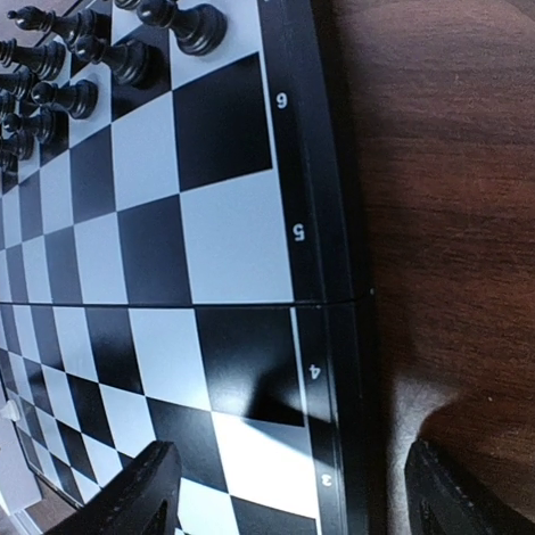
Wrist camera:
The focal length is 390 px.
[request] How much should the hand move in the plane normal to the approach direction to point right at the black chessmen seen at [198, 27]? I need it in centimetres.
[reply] Left by 2.5cm; up by 10.8cm.
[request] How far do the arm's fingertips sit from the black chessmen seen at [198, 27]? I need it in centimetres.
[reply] About 11.9cm.
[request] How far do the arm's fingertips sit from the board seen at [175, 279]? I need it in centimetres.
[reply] About 6.2cm.
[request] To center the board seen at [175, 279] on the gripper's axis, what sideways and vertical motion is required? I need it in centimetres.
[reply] Left by 3.4cm; up by 3.8cm.
